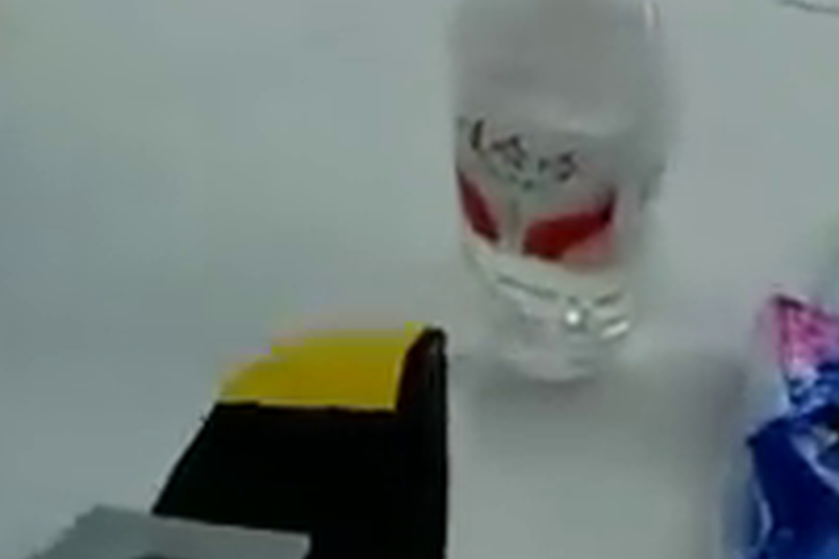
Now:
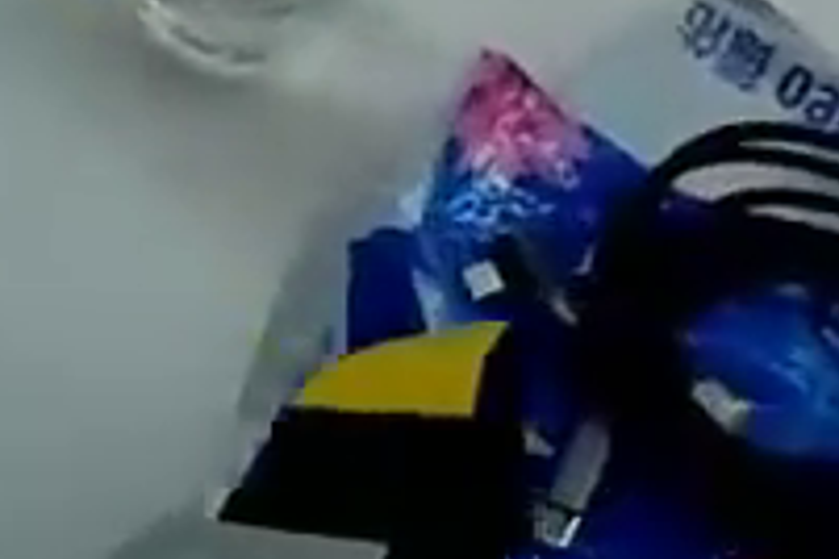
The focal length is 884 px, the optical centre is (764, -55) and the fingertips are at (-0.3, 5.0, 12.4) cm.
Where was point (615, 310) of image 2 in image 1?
out of view
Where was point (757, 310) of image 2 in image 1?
out of view
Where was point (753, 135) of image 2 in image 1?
out of view
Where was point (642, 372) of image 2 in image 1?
out of view
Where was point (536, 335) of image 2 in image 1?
out of view
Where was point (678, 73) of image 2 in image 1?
out of view
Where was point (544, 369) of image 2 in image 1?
out of view
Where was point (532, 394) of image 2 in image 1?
out of view
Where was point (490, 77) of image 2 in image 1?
[774, 311]
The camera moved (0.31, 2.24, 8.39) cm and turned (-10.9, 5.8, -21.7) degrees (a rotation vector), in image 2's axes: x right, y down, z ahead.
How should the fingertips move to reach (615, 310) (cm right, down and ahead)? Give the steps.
Match in image 1: out of view, so can't triangulate
Depth by eye ≈ 14.7 cm
Right of the camera ≈ -2.7 cm
Down from the camera ≈ 6.5 cm
From the fingertips = (right, down, depth) - fingertips = (-2.7, 6.5, 14.7) - (-0.3, 5.0, 12.4) = (-2.4, 1.5, 2.3) cm
Between the fingers? no
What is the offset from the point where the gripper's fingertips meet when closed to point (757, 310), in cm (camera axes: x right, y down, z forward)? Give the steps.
Match in image 1: out of view, so can't triangulate
Depth by eye ≈ 17.5 cm
Right of the camera ≈ -0.1 cm
Down from the camera ≈ 7.7 cm
From the fingertips = (right, down, depth) - fingertips = (-0.1, 7.7, 17.5) - (-0.3, 5.0, 12.4) = (0.2, 2.7, 5.1) cm
Between the fingers? no
